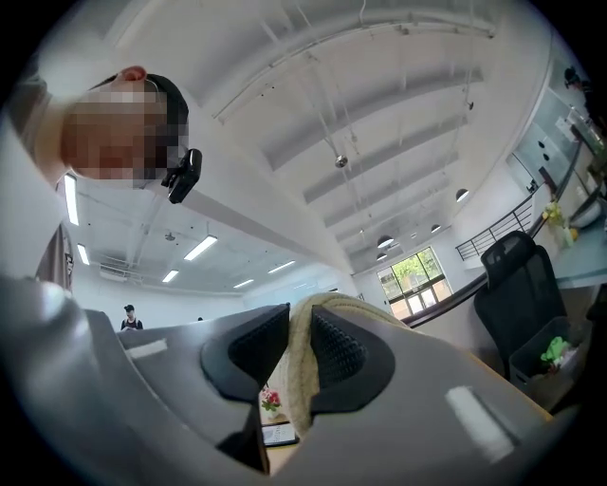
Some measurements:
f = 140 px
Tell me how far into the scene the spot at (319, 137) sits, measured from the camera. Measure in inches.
From the viewpoint of this photo, the spot at (319, 137) is 83.3 in away.
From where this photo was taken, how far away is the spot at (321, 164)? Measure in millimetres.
Measured from the camera, the spot at (321, 164) is 2921 mm away.
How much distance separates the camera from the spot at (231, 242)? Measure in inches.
In this image, the depth of the spot at (231, 242) is roughly 172.9 in.
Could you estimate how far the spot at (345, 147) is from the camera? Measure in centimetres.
Seen from the camera, the spot at (345, 147) lies at a depth of 262.0 cm.
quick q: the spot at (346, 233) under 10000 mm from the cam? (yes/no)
yes
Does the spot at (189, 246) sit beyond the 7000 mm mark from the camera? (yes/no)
no
